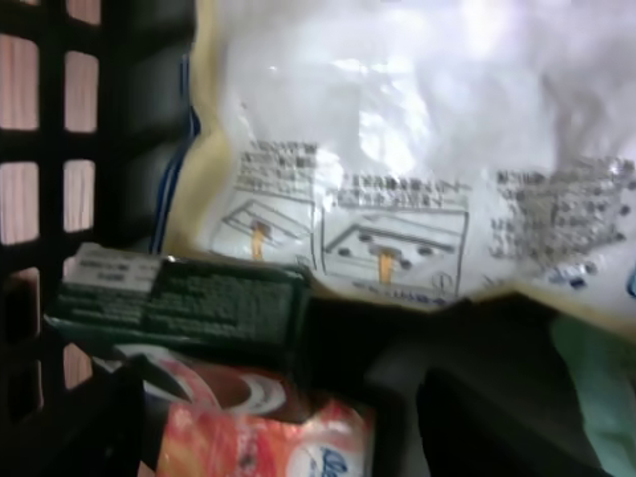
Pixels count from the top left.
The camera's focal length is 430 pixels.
How far is it from the fingertips to the orange packet at (235,444) (centimeters)? Leave out the unit.
=> 6.9
